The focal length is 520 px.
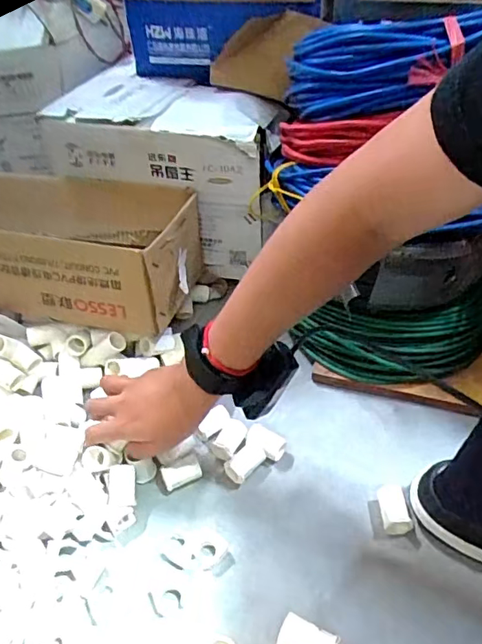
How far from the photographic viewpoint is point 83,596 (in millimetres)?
447

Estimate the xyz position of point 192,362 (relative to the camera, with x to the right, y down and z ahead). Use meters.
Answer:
(-0.040, 0.033, 0.422)

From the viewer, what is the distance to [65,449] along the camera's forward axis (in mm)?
517

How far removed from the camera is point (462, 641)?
1.354ft

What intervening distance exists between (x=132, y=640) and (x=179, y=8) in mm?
731

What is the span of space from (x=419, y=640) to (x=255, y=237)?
46.9 centimetres

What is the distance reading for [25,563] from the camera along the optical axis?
45.9 centimetres

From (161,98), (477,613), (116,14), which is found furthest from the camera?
(116,14)

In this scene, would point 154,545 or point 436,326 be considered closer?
point 154,545

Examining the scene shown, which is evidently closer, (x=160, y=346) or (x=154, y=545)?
(x=154, y=545)

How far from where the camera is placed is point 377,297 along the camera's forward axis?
542 mm

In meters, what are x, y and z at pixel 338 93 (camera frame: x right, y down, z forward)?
(0.092, -0.215, 0.484)

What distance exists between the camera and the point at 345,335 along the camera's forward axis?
0.588m

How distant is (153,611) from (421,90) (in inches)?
19.88

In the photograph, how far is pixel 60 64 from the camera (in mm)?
775

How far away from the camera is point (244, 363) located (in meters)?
0.413

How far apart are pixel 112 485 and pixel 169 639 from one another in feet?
0.468

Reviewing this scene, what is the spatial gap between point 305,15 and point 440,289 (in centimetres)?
38.1

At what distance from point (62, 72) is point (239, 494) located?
0.670 m

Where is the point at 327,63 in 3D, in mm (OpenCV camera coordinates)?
(81, -244, 485)

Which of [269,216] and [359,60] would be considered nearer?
[359,60]

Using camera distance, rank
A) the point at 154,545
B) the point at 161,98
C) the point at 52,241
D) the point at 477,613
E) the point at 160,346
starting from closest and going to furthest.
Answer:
the point at 477,613 → the point at 154,545 → the point at 52,241 → the point at 160,346 → the point at 161,98

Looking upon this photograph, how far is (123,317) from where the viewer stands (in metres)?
0.583
